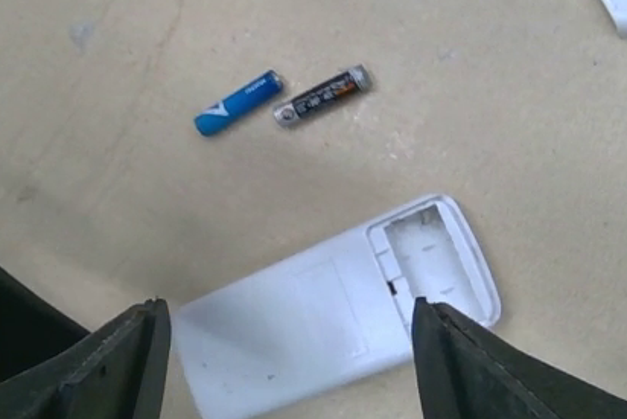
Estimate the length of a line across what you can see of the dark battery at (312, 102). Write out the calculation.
Actual size ≈ 4.2 cm
Opposite edges: (277, 120), (367, 75)
Apparent size = √((367 - 277)² + (120 - 75)²) = 101 px
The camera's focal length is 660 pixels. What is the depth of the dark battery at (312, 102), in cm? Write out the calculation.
Distance from the camera = focal length × actual size / apparent size = 660 × 4.2 / 101 = 27.4 cm
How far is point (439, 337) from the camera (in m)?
0.133
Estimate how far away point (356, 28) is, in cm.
27.7
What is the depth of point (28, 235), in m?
0.342
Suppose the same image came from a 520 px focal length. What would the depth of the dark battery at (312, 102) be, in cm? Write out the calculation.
Distance from the camera = focal length × actual size / apparent size = 520 × 4.2 / 101 = 21.6 cm
